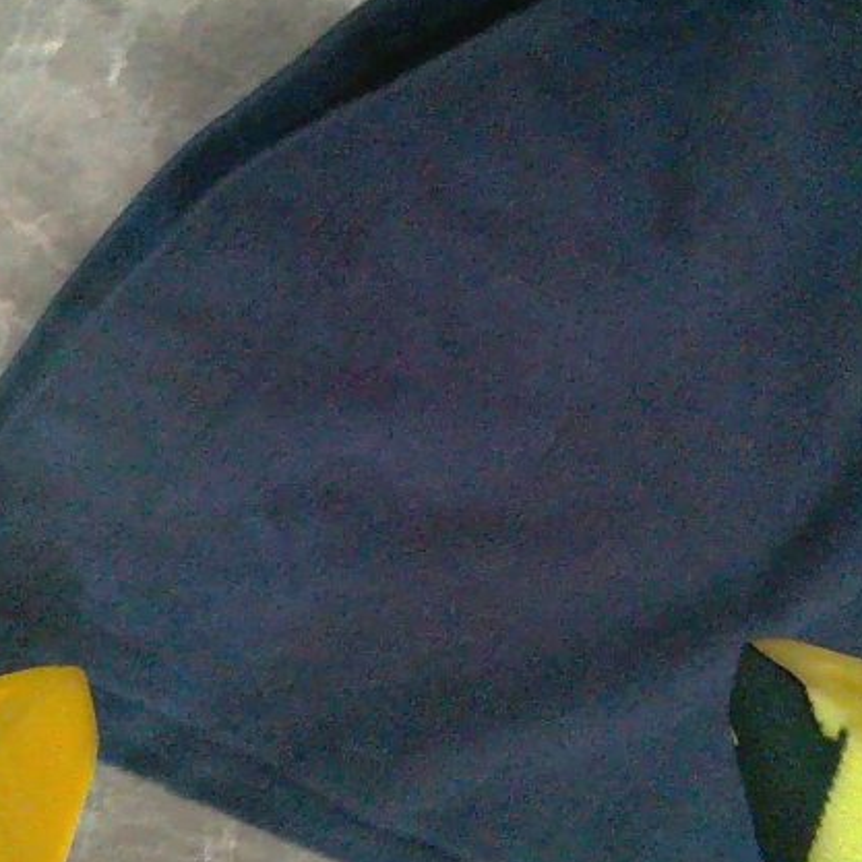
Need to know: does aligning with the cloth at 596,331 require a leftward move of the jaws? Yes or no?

No

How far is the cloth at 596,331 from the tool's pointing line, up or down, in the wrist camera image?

Up 2.2 cm

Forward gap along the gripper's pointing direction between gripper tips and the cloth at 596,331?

5.5 cm

